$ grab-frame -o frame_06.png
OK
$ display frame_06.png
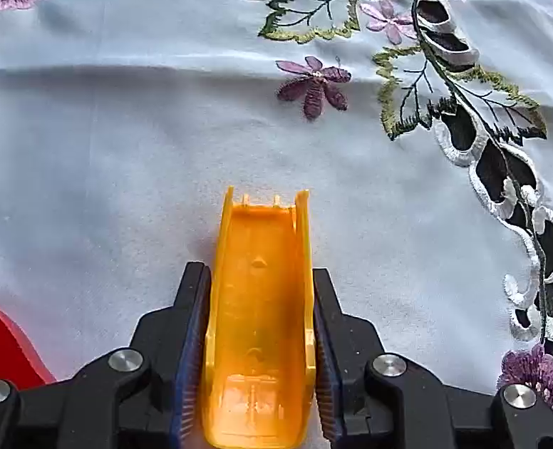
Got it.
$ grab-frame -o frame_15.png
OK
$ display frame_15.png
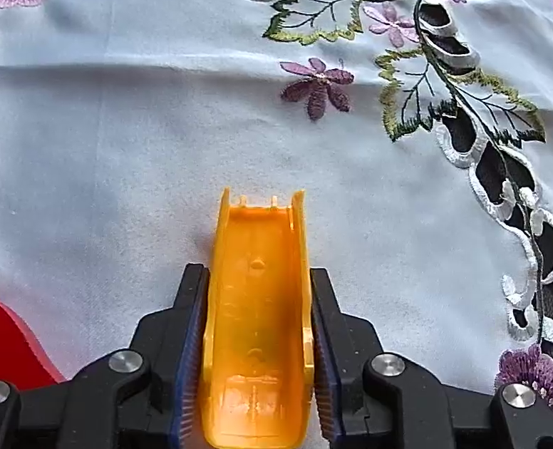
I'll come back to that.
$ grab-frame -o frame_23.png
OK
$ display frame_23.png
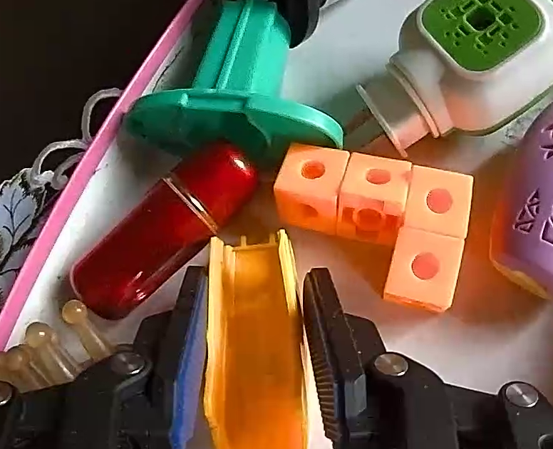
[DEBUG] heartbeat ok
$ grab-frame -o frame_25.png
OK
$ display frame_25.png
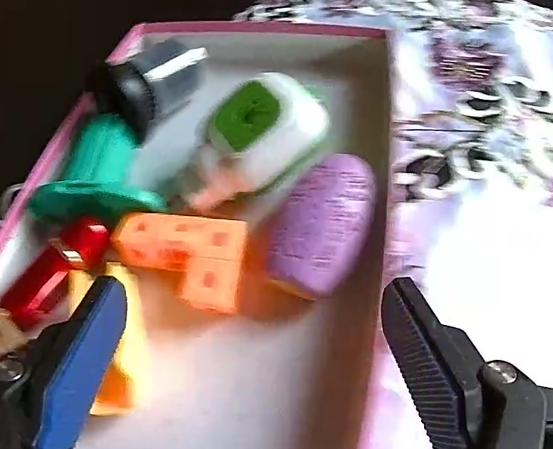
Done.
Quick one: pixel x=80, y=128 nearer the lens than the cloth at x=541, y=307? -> nope
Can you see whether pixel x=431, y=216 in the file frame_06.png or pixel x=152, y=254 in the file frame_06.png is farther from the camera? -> pixel x=431, y=216 in the file frame_06.png
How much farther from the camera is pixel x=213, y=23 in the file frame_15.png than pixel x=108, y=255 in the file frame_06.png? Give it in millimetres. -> 36 mm
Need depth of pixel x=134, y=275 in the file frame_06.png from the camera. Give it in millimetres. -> 120 mm
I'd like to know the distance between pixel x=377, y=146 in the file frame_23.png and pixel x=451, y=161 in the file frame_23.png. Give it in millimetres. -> 30 mm
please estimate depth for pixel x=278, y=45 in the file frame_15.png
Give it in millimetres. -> 159 mm
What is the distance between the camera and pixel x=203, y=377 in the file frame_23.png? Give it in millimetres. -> 108 mm
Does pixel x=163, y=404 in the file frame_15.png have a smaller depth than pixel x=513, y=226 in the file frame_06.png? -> yep
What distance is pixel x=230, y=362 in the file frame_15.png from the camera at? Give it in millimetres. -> 105 mm
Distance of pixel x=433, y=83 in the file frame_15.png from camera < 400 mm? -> yep
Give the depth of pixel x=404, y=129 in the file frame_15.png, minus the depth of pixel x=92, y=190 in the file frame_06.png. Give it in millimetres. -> 39 mm
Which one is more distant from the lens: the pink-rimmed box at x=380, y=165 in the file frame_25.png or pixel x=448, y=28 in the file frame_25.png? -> pixel x=448, y=28 in the file frame_25.png
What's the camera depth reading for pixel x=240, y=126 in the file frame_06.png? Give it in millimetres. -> 143 mm
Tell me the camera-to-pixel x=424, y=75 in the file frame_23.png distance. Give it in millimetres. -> 127 mm
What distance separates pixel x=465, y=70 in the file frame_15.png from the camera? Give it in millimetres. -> 184 mm
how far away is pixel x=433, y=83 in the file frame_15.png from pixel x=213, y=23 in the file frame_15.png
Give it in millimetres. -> 96 mm
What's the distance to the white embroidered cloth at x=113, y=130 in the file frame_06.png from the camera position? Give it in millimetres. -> 131 mm
